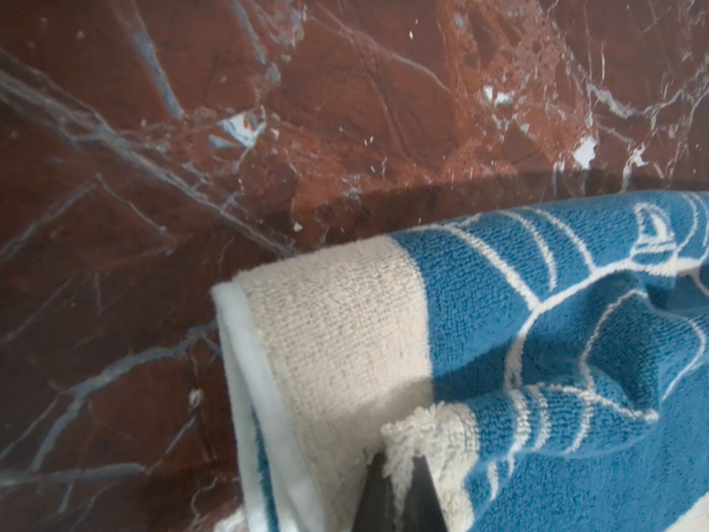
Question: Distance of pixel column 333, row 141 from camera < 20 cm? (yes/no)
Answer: yes

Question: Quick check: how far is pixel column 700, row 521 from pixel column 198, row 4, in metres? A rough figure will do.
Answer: 0.36 m

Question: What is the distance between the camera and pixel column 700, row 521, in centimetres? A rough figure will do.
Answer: 19 cm

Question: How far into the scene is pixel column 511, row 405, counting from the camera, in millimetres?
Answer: 99 mm

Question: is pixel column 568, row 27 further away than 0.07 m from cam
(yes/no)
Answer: yes

